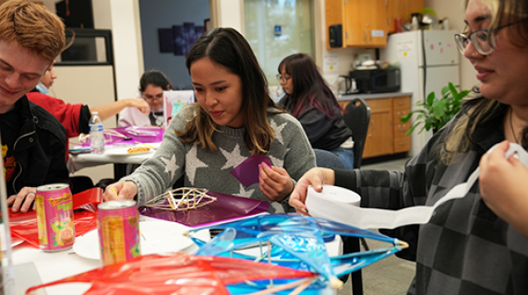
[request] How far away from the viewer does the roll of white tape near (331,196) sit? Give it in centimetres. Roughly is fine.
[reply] Approximately 118 centimetres.
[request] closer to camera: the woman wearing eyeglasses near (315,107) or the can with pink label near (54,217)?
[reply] The can with pink label is the nearer one.
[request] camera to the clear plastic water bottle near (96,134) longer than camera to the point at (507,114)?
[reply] Yes.
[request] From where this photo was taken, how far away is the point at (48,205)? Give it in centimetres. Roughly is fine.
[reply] Around 120 centimetres.
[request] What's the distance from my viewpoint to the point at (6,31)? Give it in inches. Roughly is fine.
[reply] It's about 58 inches away.
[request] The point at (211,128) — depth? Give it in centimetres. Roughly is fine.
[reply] About 174 centimetres from the camera.
